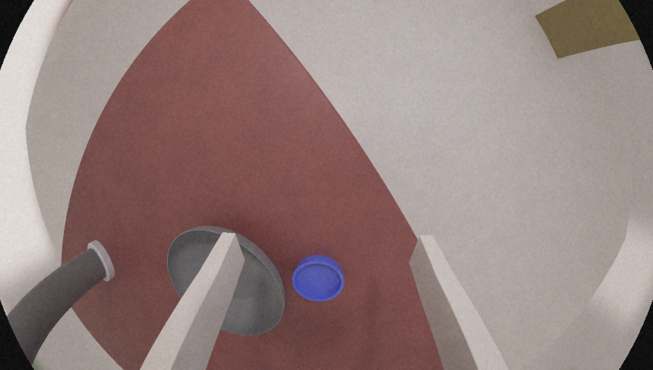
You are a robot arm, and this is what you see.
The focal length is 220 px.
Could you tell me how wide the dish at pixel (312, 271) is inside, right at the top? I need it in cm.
About 5.1 centimeters
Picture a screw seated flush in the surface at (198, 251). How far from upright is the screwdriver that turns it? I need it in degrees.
About 27°
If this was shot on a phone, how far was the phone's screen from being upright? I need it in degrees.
About 79°
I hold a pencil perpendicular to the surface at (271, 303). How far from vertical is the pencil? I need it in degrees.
About 38°
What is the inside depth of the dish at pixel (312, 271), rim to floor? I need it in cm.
About 1.2 centimeters
